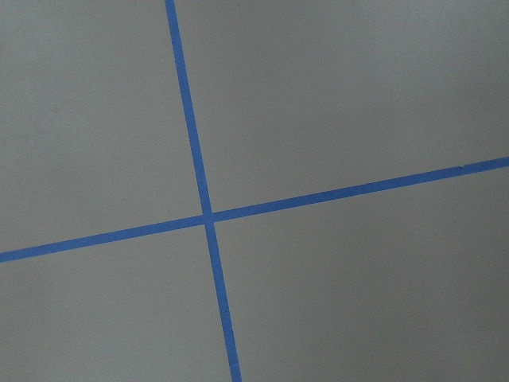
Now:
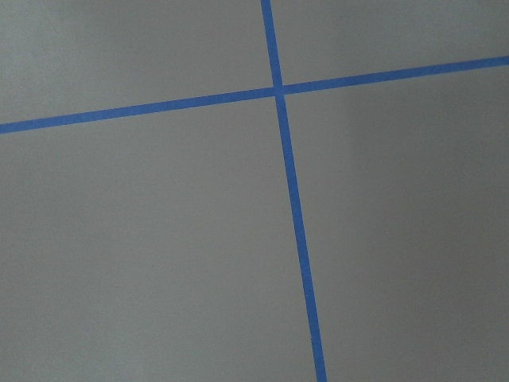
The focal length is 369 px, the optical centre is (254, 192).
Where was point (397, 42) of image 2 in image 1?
[326, 163]
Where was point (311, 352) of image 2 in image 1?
out of view
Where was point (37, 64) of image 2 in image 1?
out of view
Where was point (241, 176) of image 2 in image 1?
[174, 307]
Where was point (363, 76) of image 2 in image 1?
[292, 199]
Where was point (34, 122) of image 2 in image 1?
out of view
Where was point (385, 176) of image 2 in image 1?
[319, 301]
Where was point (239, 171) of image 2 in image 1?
[172, 302]
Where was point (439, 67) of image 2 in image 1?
[370, 186]
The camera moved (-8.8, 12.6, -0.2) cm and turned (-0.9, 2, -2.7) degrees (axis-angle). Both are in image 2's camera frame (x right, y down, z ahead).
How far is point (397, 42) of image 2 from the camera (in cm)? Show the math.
In image 1: (326, 163)
Lens distortion: small
With the camera's turn undone = (326, 163) rotated by (0.9, -2, 2.7) degrees = (314, 160)
Parallax in y = 160 - 42 = 118 px
Pixels from centre = 160 - 192 = -32 px
Depth = (focal length * move down - pixels from centre * move ahead) / parallax = (369 * 12.6 - (-32) * (-0.2)) / 118 = (4649.4 - 6.4) / 118 = 4643 / 118 = 39.3 cm
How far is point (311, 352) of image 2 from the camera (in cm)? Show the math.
In image 1: out of view, so can't triangulate
Depth by eye ~ 37.9 cm
